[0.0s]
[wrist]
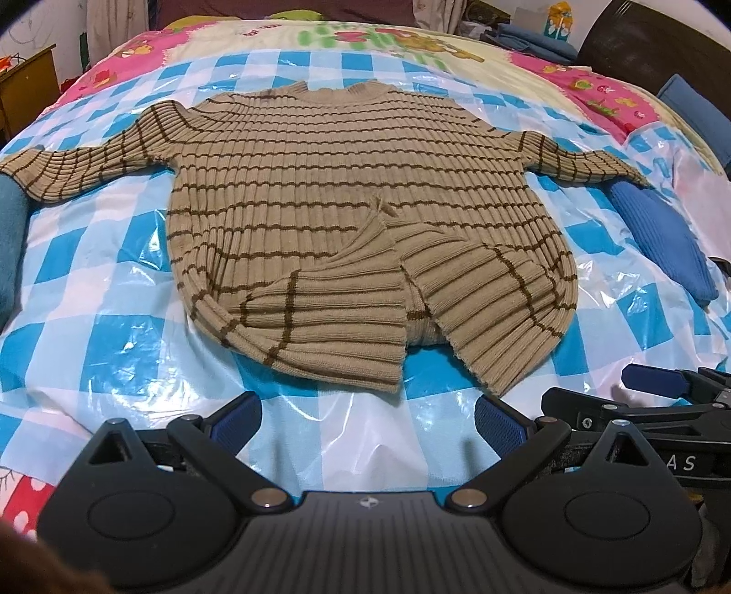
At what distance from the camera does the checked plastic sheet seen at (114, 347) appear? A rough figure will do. 0.17 m
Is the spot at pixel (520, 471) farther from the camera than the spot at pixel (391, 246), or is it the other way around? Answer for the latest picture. The spot at pixel (391, 246)
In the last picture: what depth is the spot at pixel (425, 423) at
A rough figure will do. 0.18 m
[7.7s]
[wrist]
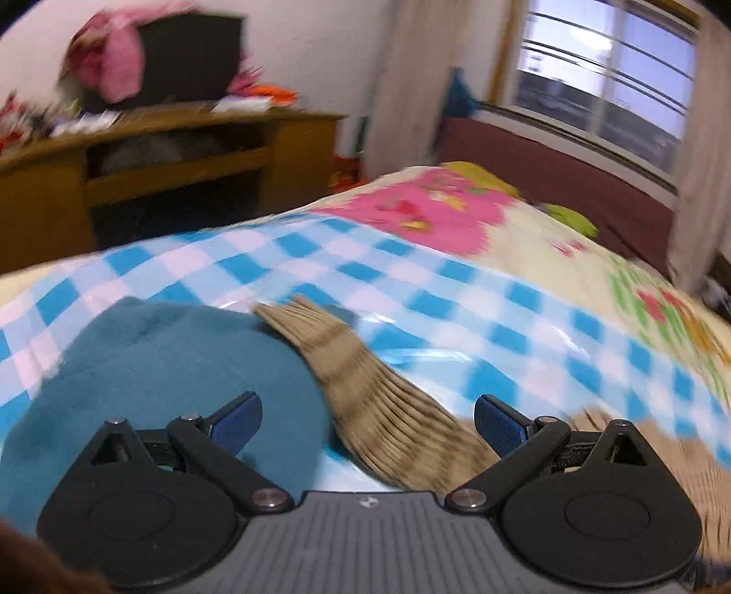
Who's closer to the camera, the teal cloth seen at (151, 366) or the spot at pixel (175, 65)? The teal cloth seen at (151, 366)
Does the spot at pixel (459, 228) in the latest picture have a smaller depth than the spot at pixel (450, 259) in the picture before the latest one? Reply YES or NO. NO
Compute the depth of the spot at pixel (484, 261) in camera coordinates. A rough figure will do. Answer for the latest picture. 0.58 m
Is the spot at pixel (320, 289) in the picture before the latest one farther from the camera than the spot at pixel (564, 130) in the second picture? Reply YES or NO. NO
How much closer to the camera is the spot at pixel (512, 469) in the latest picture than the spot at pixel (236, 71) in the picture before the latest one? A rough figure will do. 0.34 m
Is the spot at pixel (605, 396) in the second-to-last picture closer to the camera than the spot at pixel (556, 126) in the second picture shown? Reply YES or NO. YES
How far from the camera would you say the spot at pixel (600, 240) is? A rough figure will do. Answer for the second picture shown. 1.54 m
